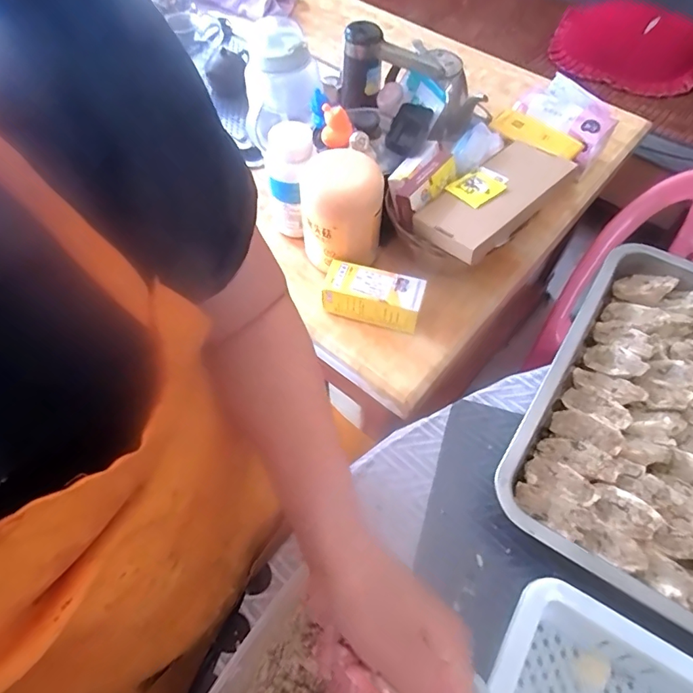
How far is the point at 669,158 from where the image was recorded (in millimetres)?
1210

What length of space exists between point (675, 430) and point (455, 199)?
1.269ft

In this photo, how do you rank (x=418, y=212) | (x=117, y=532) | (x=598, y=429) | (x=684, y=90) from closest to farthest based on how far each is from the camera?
(x=117, y=532) < (x=598, y=429) < (x=418, y=212) < (x=684, y=90)

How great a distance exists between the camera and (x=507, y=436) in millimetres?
456

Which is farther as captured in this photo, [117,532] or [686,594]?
[686,594]

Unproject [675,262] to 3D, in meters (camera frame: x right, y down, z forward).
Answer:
(0.346, -0.089, 0.512)

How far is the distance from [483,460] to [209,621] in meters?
0.263

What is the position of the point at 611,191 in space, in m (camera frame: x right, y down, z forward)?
(0.742, -0.433, 1.363)

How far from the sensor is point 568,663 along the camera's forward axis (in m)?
0.354

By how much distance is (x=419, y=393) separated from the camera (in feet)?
2.106

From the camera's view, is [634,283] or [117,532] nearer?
[117,532]

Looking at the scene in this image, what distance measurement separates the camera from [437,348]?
0.672 meters

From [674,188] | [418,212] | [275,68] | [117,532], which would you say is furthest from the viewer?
[674,188]

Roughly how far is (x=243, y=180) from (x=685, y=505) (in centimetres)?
41.6

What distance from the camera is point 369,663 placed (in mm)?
245

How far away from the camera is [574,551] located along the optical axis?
358 millimetres

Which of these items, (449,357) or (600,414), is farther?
(449,357)

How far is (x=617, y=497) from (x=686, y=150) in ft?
3.805

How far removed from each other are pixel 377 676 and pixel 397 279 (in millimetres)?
493

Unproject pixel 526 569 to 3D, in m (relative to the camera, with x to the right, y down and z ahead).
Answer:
(0.146, 0.182, 0.395)

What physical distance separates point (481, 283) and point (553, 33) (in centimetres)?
123.6

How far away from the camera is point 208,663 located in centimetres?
36.8

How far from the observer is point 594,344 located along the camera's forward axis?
0.494 meters
